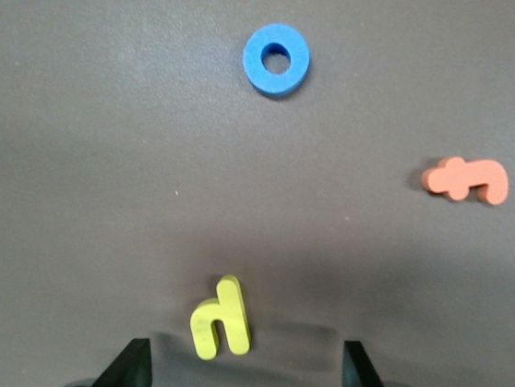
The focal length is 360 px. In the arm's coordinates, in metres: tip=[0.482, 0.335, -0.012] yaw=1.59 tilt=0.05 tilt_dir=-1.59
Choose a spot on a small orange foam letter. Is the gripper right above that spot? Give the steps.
Small orange foam letter: at (454, 175)
Where the gripper would land: (250, 352)
Error right in the picture ≈ 0.083 m
Error up in the picture ≈ 0.079 m
Picture right, in the arm's axes = (cos(yaw), sin(yaw)) = (cos(1.59), sin(1.59)) = (-0.019, 1.000)
Picture up, in the arm's axes = (-sin(yaw), cos(yaw)) = (-1.000, -0.019)
Move = error right * picture right + error up * picture up = 0.083 * (-0.019, 1.000) + 0.079 * (-1.000, -0.019) = (-0.081, 0.081) m
Target = tip + move = (0.482, 0.335) + (-0.081, 0.081) = (0.401, 0.416) m
Length of the move = sqrt((-0.081)^2 + 0.081^2) = 0.115 m
Lined up (within 0.02 m)? 0.115 >= 0.02, so no
